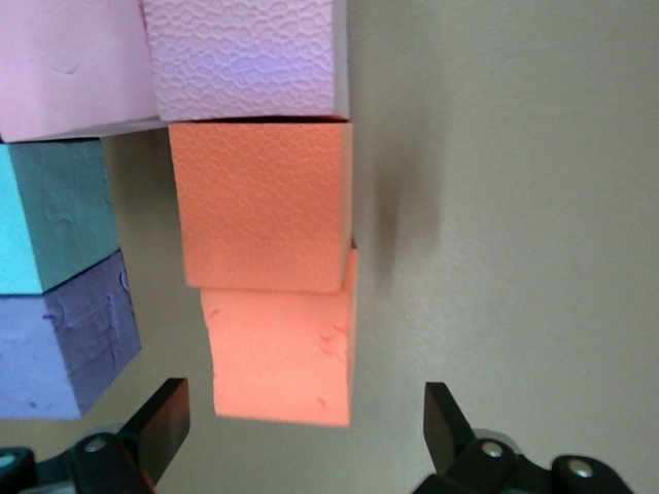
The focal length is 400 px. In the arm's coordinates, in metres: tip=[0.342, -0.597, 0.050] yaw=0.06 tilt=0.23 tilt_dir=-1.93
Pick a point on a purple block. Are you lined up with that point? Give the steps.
Purple block: pixel (69, 339)
Where the gripper would land: (307, 402)
Offset right in the image ≈ -0.108 m
Offset up in the image ≈ 0.021 m
Image right, in the arm's axes = (cos(yaw), sin(yaw)) = (cos(0.06), sin(0.06)) = (0.998, 0.060)
Image up, in the arm's axes = (-sin(yaw), cos(yaw)) = (-0.060, 0.998)
Move = offset right × image right + offset up × image up = -0.108 × (0.998, 0.060) + 0.021 × (-0.060, 0.998) = (-0.109, 0.014) m
Goal = tip + move = (0.342, -0.597) + (-0.109, 0.014) = (0.233, -0.583) m
Length of the move = √((-0.109)² + 0.014²) = 0.110 m
Lined up (within 0.02 m)? 0.110 ≥ 0.02, so no
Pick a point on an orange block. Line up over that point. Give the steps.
Orange block: pixel (264, 189)
Where the gripper would land: (307, 402)
Offset right in the image ≈ -0.010 m
Offset up in the image ≈ 0.088 m
Image right, in the arm's axes = (cos(yaw), sin(yaw)) = (cos(0.06), sin(0.06)) = (0.998, 0.060)
Image up, in the arm's axes = (-sin(yaw), cos(yaw)) = (-0.060, 0.998)
Move = offset right × image right + offset up × image up = -0.010 × (0.998, 0.060) + 0.088 × (-0.060, 0.998) = (-0.015, 0.087) m
Goal = tip + move = (0.342, -0.597) + (-0.015, 0.087) = (0.327, -0.510) m
Length of the move = √((-0.015)² + 0.087²) = 0.088 m
Already lined up (within 0.02 m)? 0.088 ≥ 0.02, so no
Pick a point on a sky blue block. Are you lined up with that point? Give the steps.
Sky blue block: pixel (58, 231)
Where the gripper would land: (307, 402)
Offset right in the image ≈ -0.107 m
Offset up in the image ≈ 0.069 m
Image right, in the arm's axes = (cos(yaw), sin(yaw)) = (cos(0.06), sin(0.06)) = (0.998, 0.060)
Image up, in the arm's axes = (-sin(yaw), cos(yaw)) = (-0.060, 0.998)
Move = offset right × image right + offset up × image up = -0.107 × (0.998, 0.060) + 0.069 × (-0.060, 0.998) = (-0.111, 0.062) m
Goal = tip + move = (0.342, -0.597) + (-0.111, 0.062) = (0.231, -0.535) m
Length of the move = √((-0.111)² + 0.062²) = 0.127 m
Lined up (within 0.02 m)? 0.127 ≥ 0.02, so no
